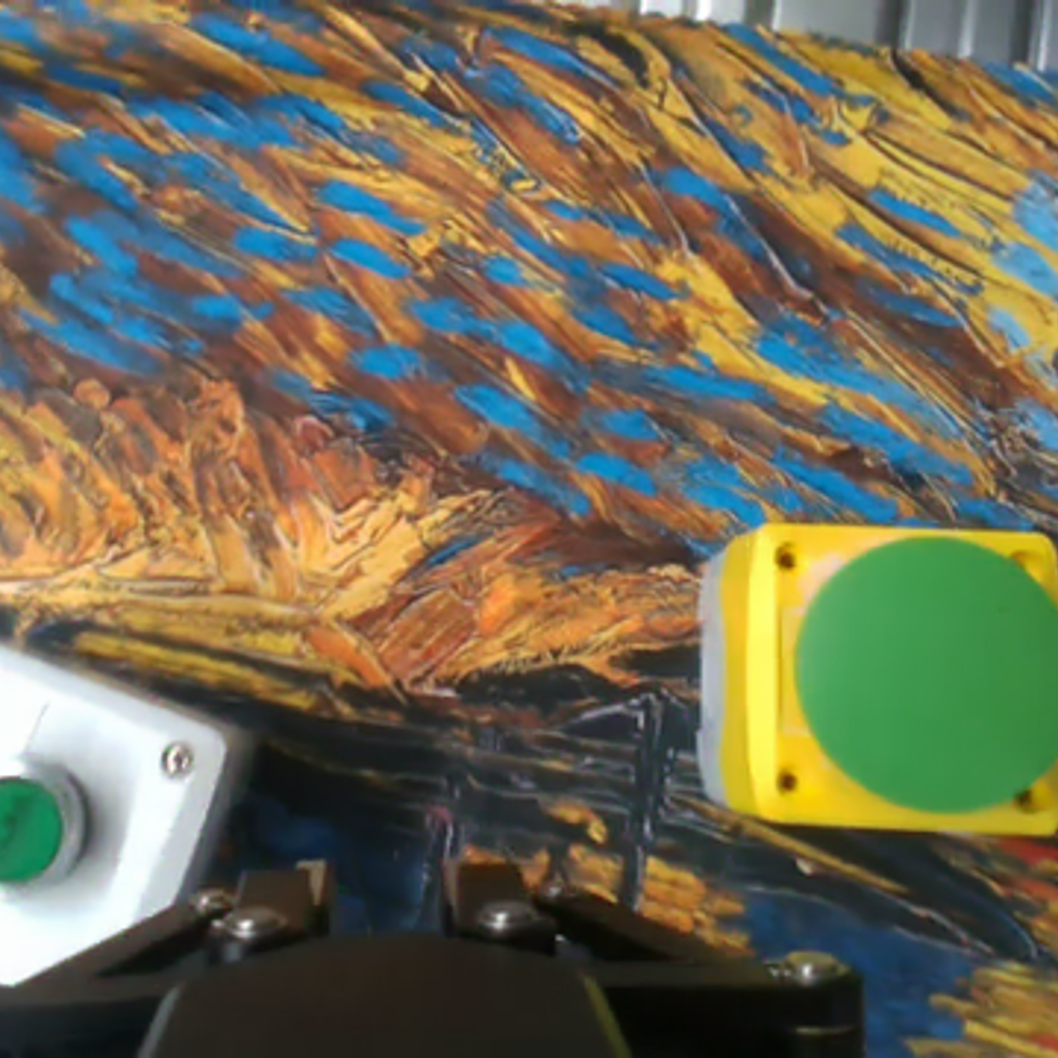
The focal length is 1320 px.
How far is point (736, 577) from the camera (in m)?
0.328
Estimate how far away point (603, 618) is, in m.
0.377
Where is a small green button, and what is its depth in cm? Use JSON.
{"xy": [7, 821], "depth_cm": 28.7}
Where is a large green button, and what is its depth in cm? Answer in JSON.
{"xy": [936, 648], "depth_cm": 29.0}
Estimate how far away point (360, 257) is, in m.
0.395
